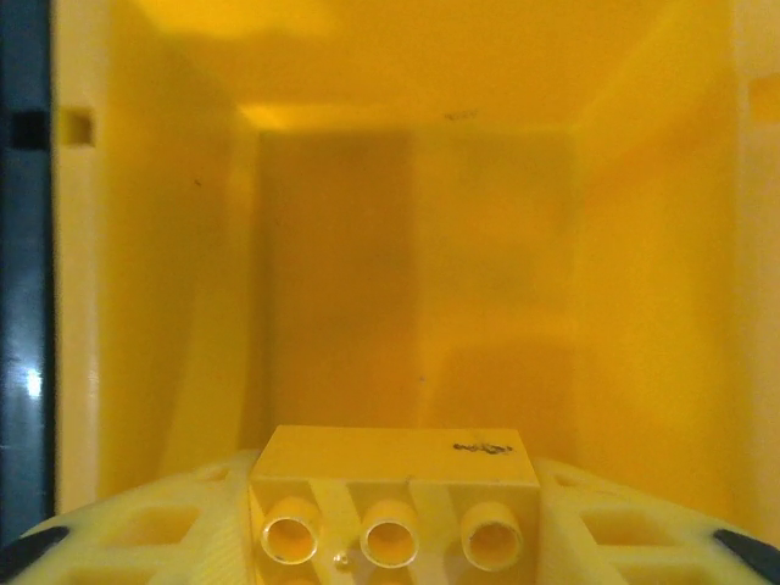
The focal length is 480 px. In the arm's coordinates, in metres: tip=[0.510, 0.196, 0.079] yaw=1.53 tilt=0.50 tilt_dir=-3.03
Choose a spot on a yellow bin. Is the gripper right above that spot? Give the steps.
Yellow bin: pixel (367, 212)
Going straight down, the gripper lands at: (392, 481)
Gap right in the image ≈ -0.013 m
Gap up in the image ≈ 0.066 m
Image right, in the arm's axes = (cos(yaw), sin(yaw)) = (cos(1.53), sin(1.53)) = (0.041, 0.999)
Image up, in the arm's axes = (-sin(yaw), cos(yaw)) = (-0.999, 0.041)
Move = gap right · image right + gap up · image up = -0.013 · (0.041, 0.999) + 0.066 · (-0.999, 0.041) = (-0.066, -0.010) m
Target = tip + move = (0.510, 0.196) + (-0.066, -0.010) = (0.444, 0.186) m
Length of the move = √((-0.066)² + (-0.010)²) = 0.067 m
Lined up (within 0.02 m)? 0.067 ≥ 0.02, so no
